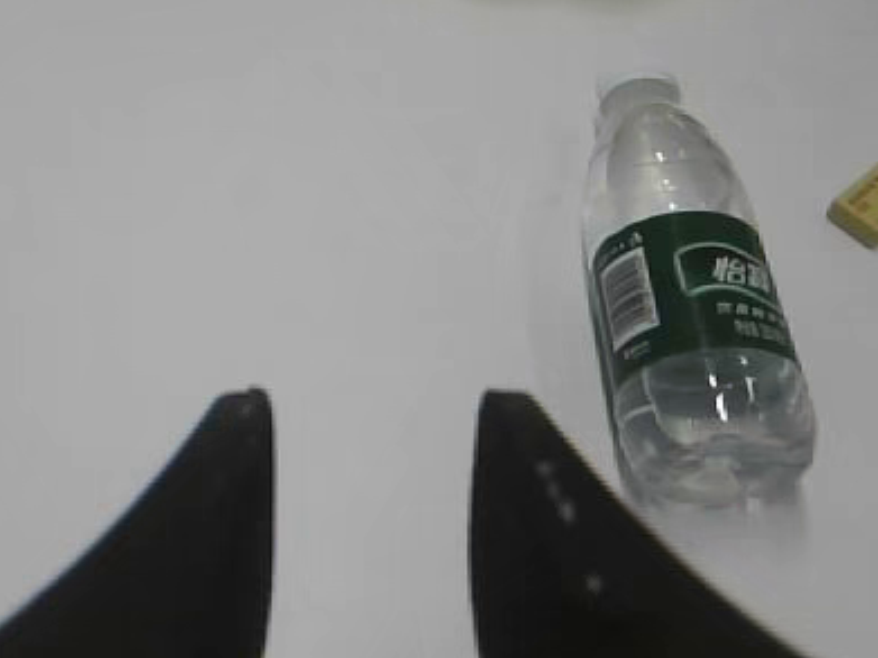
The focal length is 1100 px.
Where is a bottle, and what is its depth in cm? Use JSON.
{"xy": [712, 416], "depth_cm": 33.9}
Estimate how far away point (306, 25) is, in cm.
52.4
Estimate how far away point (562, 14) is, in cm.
52.8
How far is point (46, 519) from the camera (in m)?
0.37
